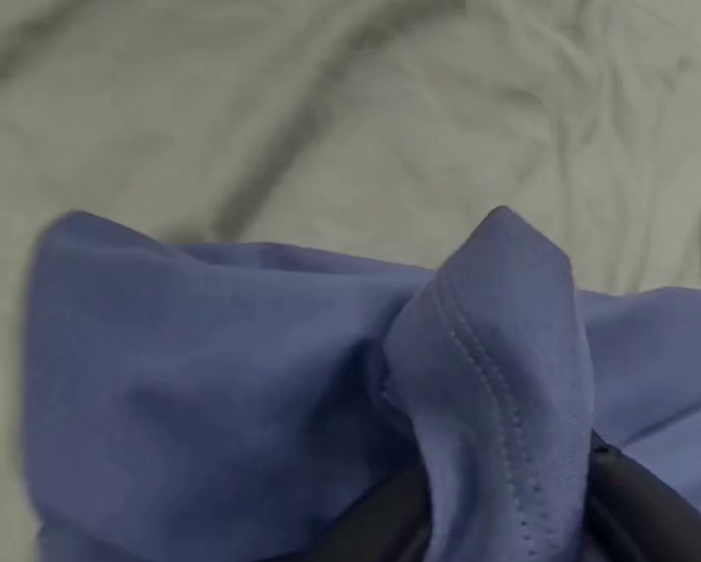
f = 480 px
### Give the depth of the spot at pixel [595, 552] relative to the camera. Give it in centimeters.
Around 6.6 cm.

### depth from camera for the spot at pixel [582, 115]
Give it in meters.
Maybe 0.174 m.

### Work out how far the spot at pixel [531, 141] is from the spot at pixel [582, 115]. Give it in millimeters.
My estimate is 36 mm.

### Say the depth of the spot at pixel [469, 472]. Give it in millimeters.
77 mm or so.

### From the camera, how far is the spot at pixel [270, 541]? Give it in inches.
It's about 4.0 in away.

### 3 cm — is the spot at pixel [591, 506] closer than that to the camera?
no

